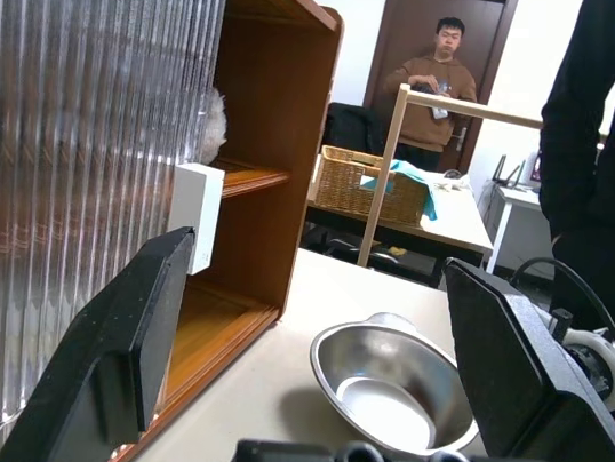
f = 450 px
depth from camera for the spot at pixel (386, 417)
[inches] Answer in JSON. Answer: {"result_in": 15.6}
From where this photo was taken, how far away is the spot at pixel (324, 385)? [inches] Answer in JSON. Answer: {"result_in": 14.3}
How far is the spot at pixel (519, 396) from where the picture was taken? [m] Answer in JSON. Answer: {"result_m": 0.079}
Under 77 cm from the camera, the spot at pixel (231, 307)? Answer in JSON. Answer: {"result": true}
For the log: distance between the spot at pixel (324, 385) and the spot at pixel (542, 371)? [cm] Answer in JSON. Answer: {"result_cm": 30.7}
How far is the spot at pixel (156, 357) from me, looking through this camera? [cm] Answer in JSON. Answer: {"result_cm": 8.0}
